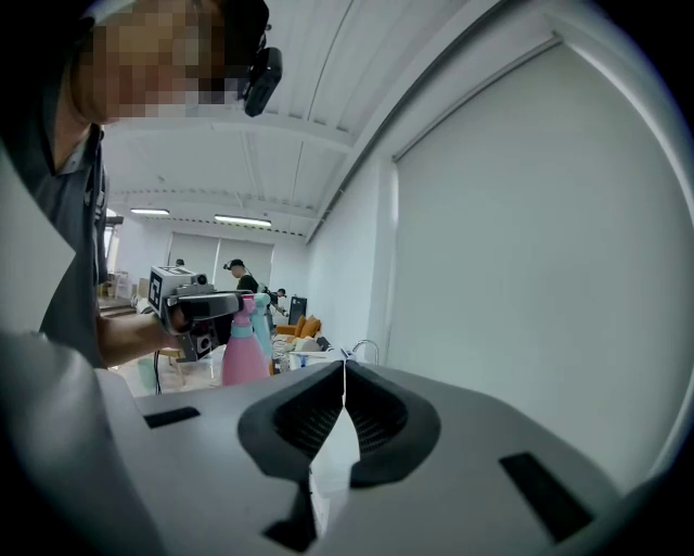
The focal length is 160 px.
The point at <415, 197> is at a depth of 1.04 meters.
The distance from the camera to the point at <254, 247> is 4.04 meters.
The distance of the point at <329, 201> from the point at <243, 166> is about 1.36 meters.
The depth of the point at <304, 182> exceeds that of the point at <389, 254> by 1.00 meters.
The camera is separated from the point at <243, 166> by 1.78 meters.
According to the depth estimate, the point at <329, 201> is 2.39 meters from the camera.
